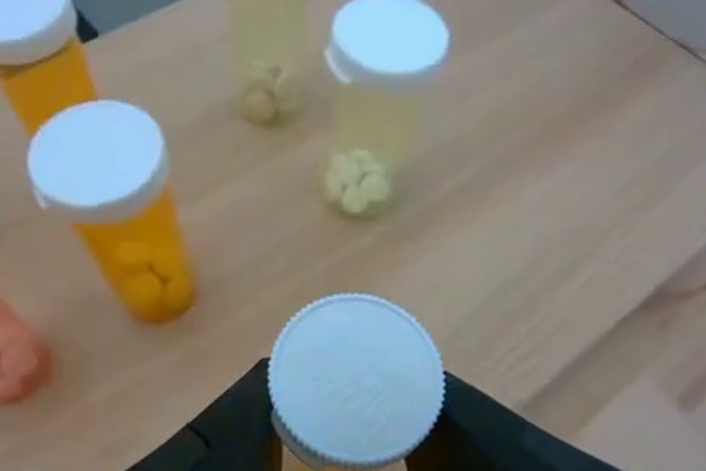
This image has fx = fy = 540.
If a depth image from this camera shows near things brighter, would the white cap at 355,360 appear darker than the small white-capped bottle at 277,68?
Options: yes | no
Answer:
no
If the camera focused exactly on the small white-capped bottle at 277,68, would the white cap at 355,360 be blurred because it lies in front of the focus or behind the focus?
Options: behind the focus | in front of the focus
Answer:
in front of the focus
